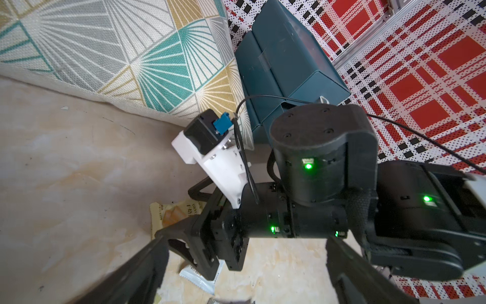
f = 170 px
What's the along-axis gap between the gripper tips and the cushion at <118, 52>? Use a full sentence. -> The axial distance from the jaws to the cushion at <118, 52> is 0.156 m.
Advance the TCP 0.73 m along its approach direction: would it remain short of the drawer at <284, 60>? Write 1 for yes and 0 for no. -> 0
If the end effector should aim straight at the cushion at <118, 52>, what in-plane move is needed? Use a full sentence. -> Relative to where the gripper currently aims, the cushion at <118, 52> lies 0.143 m to the left and 0.093 m up.
In which lateral direction, left or right, does the drawer at <284, 60> sit relative to the gripper? Use a full sentence. -> With the gripper as reference, the drawer at <284, 60> sits to the right.
